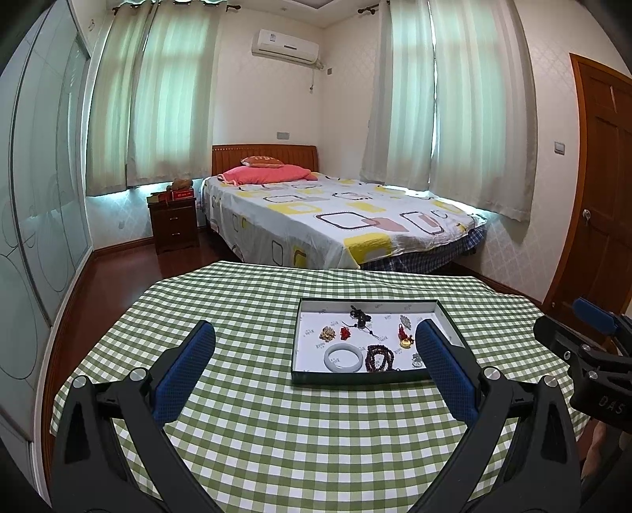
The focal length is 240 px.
> How much distance separates the camera from pixel [266, 255]? Roughly is fine. Answer in a sentence.
I'd say 4 feet.
> Could you check if pixel [357, 243] is closer to the camera than 6 feet?
yes
> Determine the distance from pixel [192, 168] to pixel [357, 243]. Roughly is fine. Tell me briefly.
Approximately 7 feet.
> I want the one farther from the camera, pixel [237, 239] or pixel [164, 218]. Answer in a sentence.
I'd go with pixel [164, 218].
